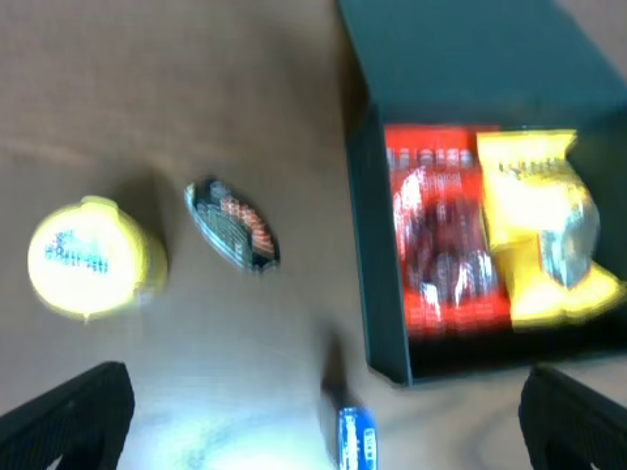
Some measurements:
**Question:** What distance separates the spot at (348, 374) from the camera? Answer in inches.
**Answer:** 12.6 in

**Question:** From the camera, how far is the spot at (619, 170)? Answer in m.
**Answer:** 0.310 m

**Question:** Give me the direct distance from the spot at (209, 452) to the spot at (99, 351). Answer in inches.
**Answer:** 4.1 in

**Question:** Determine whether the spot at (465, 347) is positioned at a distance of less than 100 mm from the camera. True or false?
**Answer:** false

